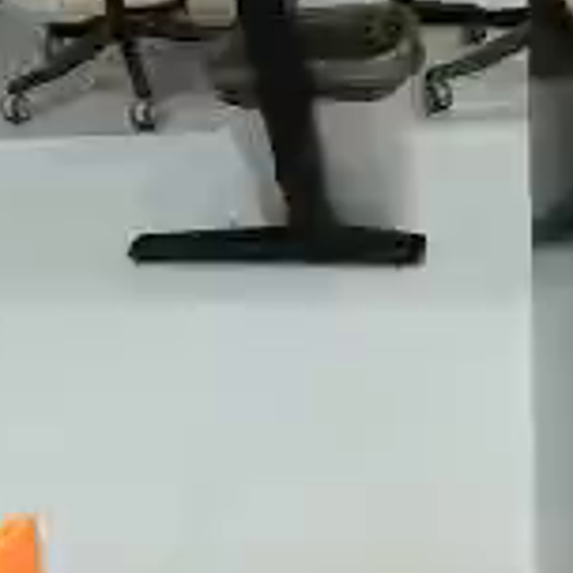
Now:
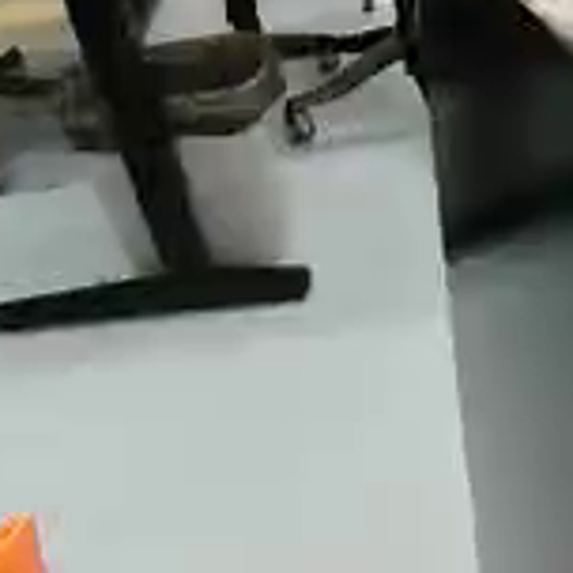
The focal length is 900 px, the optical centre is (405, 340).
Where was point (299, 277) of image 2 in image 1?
[413, 242]
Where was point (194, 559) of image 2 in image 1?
[280, 493]
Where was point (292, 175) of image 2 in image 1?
[419, 144]
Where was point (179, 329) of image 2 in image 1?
[296, 279]
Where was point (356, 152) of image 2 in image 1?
[483, 127]
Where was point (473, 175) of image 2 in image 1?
[554, 186]
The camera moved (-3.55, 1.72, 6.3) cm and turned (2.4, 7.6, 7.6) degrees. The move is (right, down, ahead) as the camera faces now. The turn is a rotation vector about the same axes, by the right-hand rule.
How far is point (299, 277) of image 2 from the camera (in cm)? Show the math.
Match in image 1: (413, 242)
Lens distortion: small
With the camera's turn undone = (413, 242) rotated by (-2.4, -7.6, -7.6) degrees = (283, 287)
Shift in x = 283 - 299 = -16 px
Pixels from centre = 283 - 405 = -122 px
Depth = (focal length * move right - pixels from centre * move ahead) / shift = (900 * (-3.55) - (-122) * 6.3) / (-16) = (-3195 - (-768.6)) / (-16) = -2426.4 / (-16) = 151.7 cm
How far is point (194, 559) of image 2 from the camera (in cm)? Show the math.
Match in image 1: (280, 493)
Lens distortion: small
With the camera's turn undone = (280, 493) rotated by (-2.4, -7.6, -7.6) degrees = (179, 560)
Shift in x = 179 - 194 = -15 px
Pixels from centre = 179 - 405 = -226 px
Depth = (focal length * move right - pixels from centre * move ahead) / shift = (900 * (-3.55) - (-226) * 6.3) / (-15) = (-3195 - (-1423.8)) / (-15) = -1771.2 / (-15) = 118.1 cm
